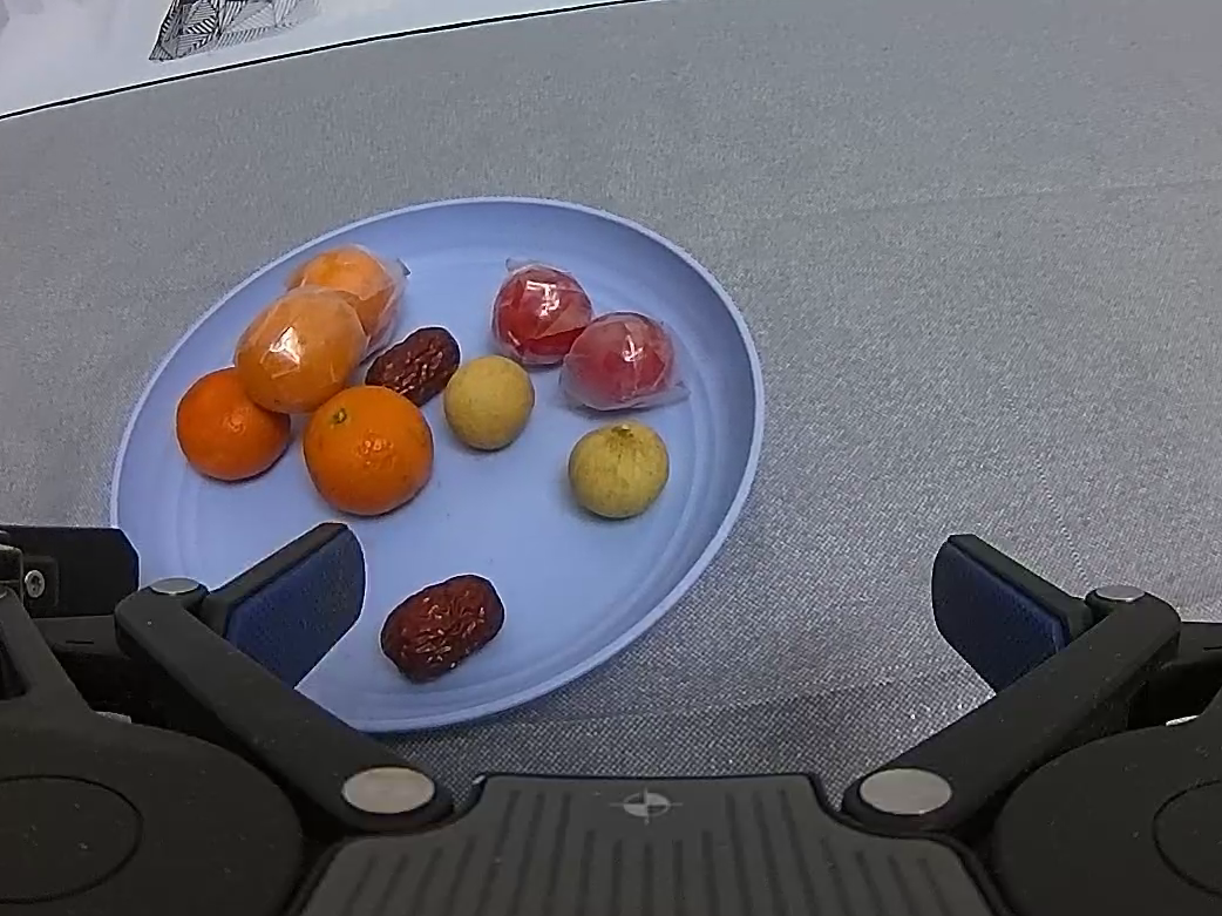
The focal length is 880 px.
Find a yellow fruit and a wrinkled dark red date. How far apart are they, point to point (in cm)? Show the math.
Yellow fruit: at (490, 394), depth ≈ 25.0 cm
Wrinkled dark red date: at (438, 628), depth ≈ 20.1 cm
Difference across the image ≈ 5.4 cm
Depth difference = 25.0 - 20.1 = 4.9 cm
Total distance = √(difference across the image² + depth difference²) = √(5.4² + 4.9²) = 7.3 cm
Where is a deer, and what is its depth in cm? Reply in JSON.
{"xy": [203, 18], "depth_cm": 51.6}
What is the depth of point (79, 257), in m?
0.358
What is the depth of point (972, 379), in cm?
26.9
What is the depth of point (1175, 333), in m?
0.272
